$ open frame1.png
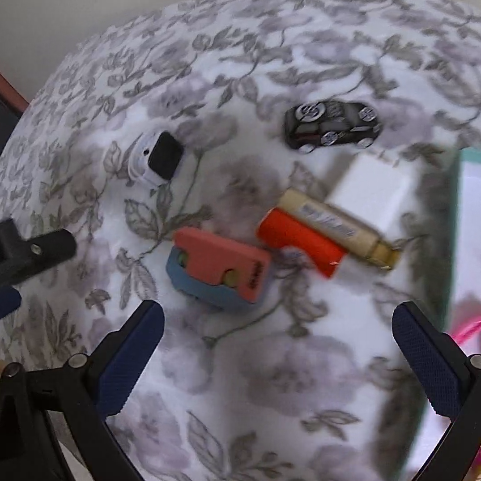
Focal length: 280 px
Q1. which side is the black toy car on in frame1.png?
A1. right

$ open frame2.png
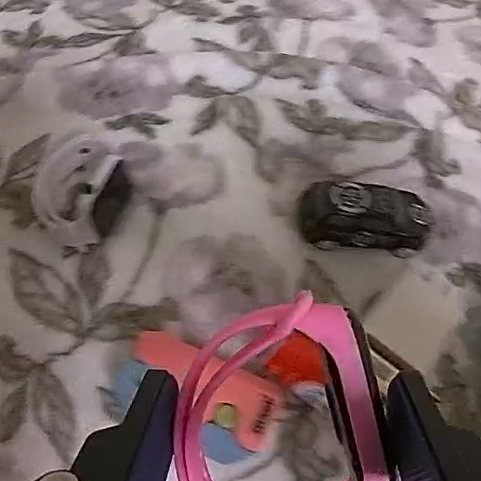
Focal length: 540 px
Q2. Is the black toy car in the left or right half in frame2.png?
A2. right

